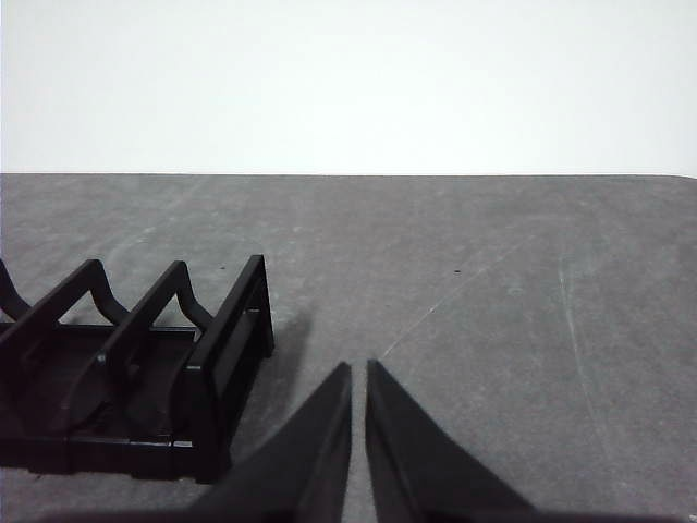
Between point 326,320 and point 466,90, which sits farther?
point 466,90

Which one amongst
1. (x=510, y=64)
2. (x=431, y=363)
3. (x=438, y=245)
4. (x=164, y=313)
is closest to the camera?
(x=431, y=363)

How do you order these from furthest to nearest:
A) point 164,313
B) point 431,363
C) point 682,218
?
point 682,218 → point 164,313 → point 431,363

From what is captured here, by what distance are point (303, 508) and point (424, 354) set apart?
0.969 feet

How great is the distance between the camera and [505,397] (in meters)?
0.32

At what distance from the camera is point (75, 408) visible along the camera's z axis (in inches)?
11.18

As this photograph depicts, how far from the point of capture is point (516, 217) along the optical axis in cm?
58.1

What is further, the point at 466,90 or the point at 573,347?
the point at 466,90

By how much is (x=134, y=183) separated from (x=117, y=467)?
53.3 cm

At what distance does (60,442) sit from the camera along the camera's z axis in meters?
0.26

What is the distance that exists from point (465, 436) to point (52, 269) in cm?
41.9

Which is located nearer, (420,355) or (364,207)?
(420,355)

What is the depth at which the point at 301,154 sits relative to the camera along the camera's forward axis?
73.0cm

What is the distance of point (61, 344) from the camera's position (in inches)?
14.10

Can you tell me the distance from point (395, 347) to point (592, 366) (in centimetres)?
13.6

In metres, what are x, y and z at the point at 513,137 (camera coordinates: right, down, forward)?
(0.223, -0.174, 0.702)

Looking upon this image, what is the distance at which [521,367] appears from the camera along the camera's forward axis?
0.34 metres

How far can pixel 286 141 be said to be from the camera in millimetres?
722

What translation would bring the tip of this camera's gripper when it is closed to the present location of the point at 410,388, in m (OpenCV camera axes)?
(0.034, 0.055, 0.201)

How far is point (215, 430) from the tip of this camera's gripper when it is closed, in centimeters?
15.5

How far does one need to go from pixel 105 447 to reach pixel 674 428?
0.32 metres

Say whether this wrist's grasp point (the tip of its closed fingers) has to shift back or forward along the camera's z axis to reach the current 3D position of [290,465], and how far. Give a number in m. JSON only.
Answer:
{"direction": "back", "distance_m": 0.047}

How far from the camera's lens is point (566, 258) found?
0.48 metres

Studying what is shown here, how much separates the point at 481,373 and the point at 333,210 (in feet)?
1.07

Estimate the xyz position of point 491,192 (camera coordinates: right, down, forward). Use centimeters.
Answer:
(18.1, -9.1, 66.2)

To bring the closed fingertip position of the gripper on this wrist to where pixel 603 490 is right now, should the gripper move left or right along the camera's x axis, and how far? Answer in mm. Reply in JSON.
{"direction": "right", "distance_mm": 126}

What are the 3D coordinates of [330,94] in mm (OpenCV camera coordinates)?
(-37, -232, 688)
